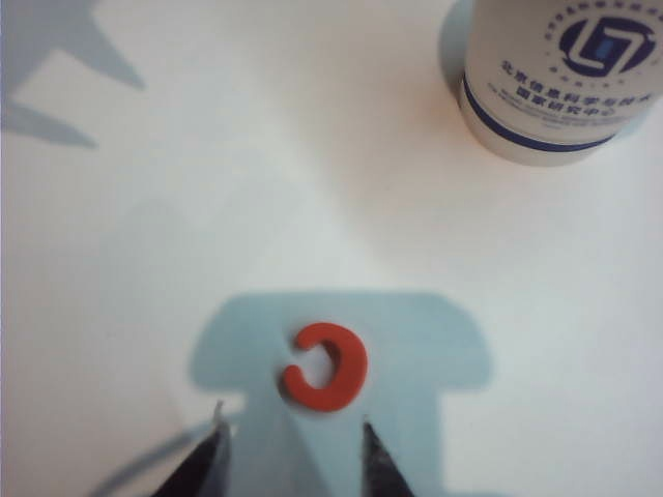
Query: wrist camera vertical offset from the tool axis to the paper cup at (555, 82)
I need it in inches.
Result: up: 2.2
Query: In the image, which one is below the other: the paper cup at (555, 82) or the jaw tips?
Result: the jaw tips
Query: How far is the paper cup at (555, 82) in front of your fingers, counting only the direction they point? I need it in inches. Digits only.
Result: 2.3
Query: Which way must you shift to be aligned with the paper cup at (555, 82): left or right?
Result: right
